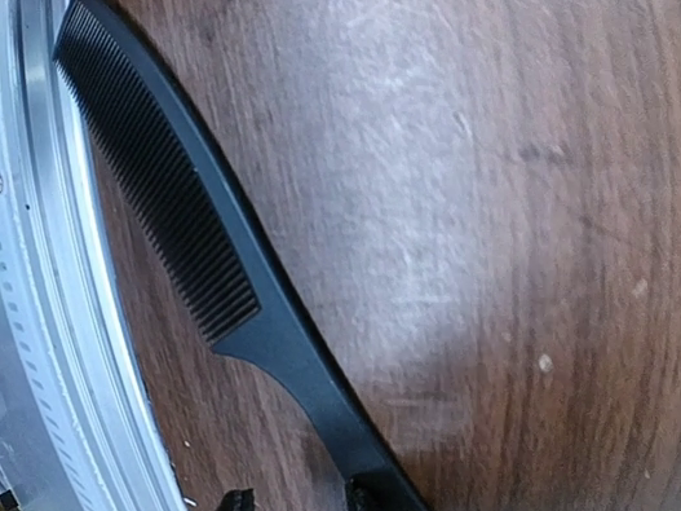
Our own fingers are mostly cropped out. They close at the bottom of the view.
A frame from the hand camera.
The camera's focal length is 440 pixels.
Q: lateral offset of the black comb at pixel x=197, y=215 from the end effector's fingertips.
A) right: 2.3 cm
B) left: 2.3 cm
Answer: B
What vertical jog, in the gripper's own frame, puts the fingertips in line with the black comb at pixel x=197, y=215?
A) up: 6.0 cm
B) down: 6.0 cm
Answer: A
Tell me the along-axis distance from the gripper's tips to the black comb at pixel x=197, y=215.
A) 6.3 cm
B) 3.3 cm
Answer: B
